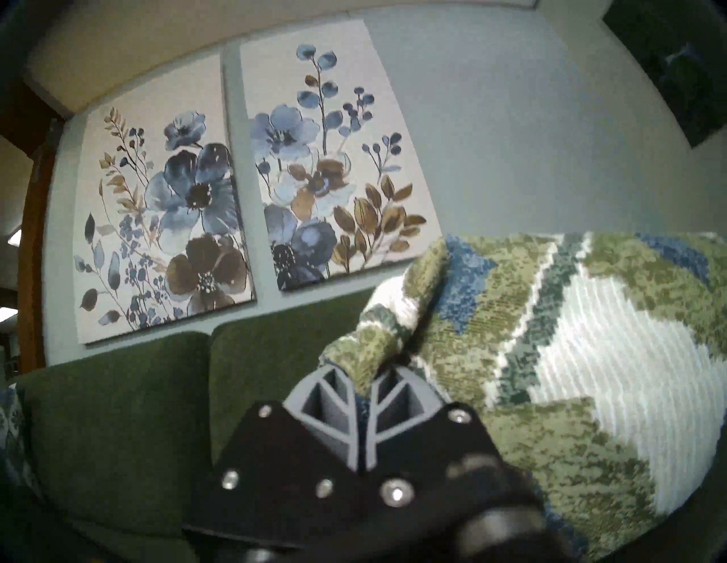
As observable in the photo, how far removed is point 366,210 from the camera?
1000 mm

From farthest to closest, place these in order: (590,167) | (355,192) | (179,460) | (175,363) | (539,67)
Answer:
(539,67), (590,167), (355,192), (175,363), (179,460)

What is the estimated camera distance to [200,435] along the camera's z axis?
510 millimetres

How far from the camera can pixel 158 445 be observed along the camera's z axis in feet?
1.53

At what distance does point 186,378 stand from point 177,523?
295 millimetres

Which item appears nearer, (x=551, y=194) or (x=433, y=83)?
(x=551, y=194)

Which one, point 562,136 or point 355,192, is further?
point 562,136

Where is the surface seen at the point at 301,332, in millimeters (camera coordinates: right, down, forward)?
(-133, 110, 600)

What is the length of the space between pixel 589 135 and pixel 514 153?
489 millimetres

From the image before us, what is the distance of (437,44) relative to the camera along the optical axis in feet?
3.98

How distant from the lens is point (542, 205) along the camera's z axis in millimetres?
1046

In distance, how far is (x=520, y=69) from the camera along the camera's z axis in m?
1.20

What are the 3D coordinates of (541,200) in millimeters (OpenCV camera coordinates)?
(728, -334, 1050)

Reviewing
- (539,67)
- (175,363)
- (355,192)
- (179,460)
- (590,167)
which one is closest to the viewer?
(179,460)

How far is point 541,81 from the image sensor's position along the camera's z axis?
118.7cm

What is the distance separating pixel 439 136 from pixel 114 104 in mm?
1659

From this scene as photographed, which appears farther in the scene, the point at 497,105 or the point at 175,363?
the point at 497,105

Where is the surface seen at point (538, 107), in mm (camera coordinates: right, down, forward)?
(837, -836, 1148)

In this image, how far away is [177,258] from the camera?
3.150 ft

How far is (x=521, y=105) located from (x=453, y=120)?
37.8 cm

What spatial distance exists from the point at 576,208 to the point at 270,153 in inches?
50.10

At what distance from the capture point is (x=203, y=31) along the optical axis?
1.07m

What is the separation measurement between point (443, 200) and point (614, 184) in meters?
0.87
